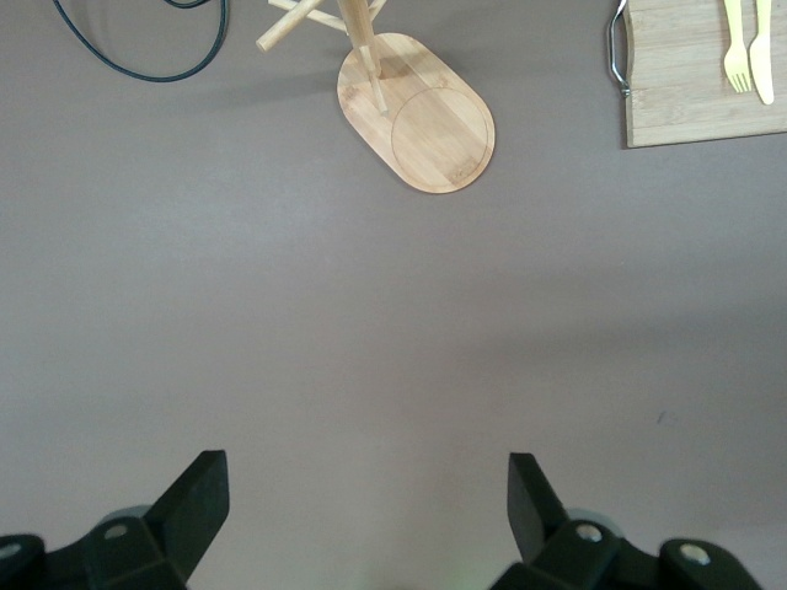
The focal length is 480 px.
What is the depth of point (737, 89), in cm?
56.6
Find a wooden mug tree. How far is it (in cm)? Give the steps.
Position in the image: (416, 113)
Edges: (346, 118), (417, 40)
Size in the image = √((417 - 346)² + (118 - 40)²) = 105 px
Actual size ≈ 12.6 cm
Distance from the camera = focal length × actual size / size in the image = 480 × 12.6 / 105 = 57.6 cm
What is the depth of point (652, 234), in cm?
61.0
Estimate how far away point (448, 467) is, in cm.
66.2
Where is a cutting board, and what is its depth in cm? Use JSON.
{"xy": [681, 101], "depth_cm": 57.1}
